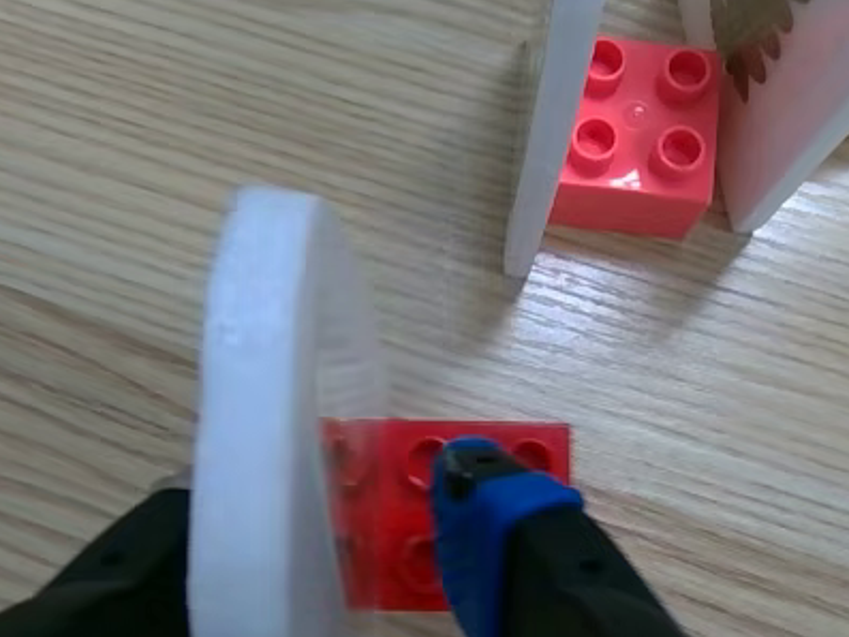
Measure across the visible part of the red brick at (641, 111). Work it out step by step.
True size ≈ 3.7 cm
Edge pixels: (626, 234), (650, 43)
Size in pixels = √((650 − 626)² + (234 − 43)²) = 193 px
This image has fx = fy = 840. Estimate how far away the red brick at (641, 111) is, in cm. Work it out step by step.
Depth = focal length × true size ÷ size in pixels = 840 × 3.7 ÷ 193 = 16.1 cm
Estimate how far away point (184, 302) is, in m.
0.17
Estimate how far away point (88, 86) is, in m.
0.18
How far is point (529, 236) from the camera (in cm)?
15.5
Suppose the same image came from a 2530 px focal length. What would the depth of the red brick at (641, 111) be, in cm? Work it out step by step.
Depth = focal length × true size ÷ size in pixels = 2530 × 3.7 ÷ 193 = 48.5 cm
